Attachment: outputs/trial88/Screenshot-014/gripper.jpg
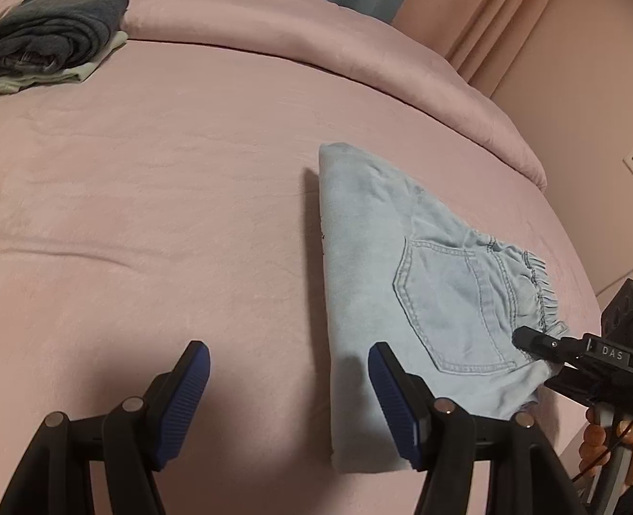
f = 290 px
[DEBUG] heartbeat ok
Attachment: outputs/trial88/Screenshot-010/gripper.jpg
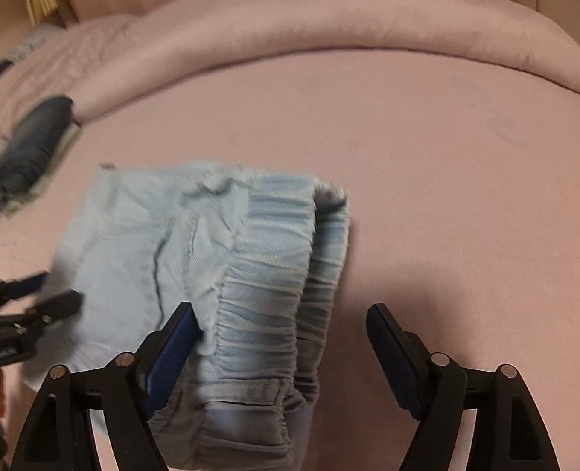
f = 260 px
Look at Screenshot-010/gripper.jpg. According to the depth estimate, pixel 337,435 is 95 mm from the camera.
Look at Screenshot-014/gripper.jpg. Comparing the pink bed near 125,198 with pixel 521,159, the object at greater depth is pixel 521,159.
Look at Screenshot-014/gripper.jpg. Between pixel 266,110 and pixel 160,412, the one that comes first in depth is pixel 160,412.
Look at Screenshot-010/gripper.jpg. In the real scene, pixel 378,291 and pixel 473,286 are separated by 55 mm, point to point.
